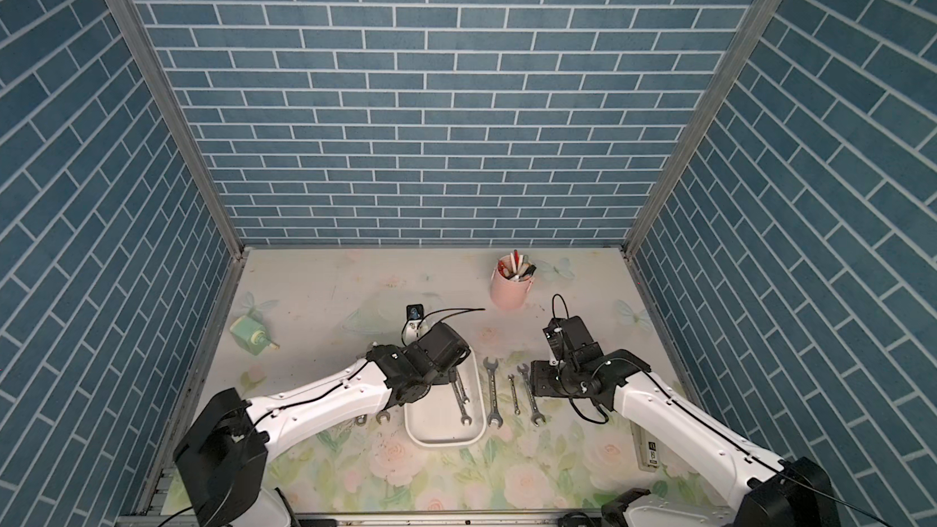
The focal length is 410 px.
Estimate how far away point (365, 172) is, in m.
1.067
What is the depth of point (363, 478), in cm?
82.2
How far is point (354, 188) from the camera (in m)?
1.108
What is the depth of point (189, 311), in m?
1.027
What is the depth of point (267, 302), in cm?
110.1
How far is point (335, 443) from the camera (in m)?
0.871
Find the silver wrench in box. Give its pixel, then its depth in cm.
(537, 417), 90.6 cm
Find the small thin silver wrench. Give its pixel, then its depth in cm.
(517, 411), 91.2 cm
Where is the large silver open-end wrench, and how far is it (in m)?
(496, 414), 0.909 m
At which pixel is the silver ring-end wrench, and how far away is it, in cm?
(465, 419), 89.6 cm
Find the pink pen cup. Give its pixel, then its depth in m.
(512, 282), 1.007 m
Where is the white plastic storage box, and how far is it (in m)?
(433, 419), 0.896 m
